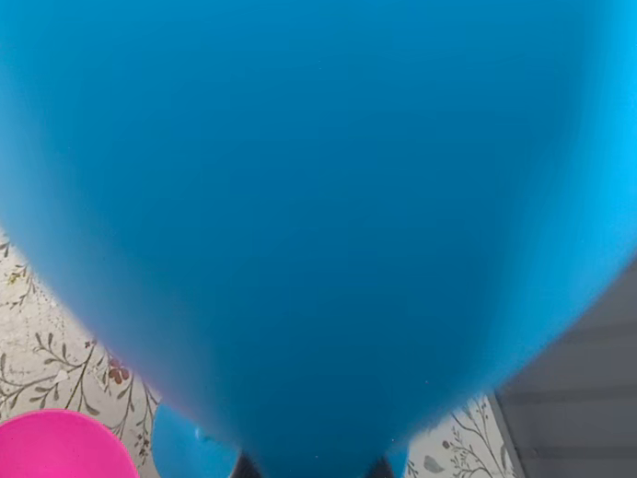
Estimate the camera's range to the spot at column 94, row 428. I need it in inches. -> 10.5 in
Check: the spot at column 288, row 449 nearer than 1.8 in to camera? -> no
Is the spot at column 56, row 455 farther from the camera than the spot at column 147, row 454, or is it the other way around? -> the spot at column 147, row 454
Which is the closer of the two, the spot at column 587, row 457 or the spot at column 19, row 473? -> the spot at column 19, row 473
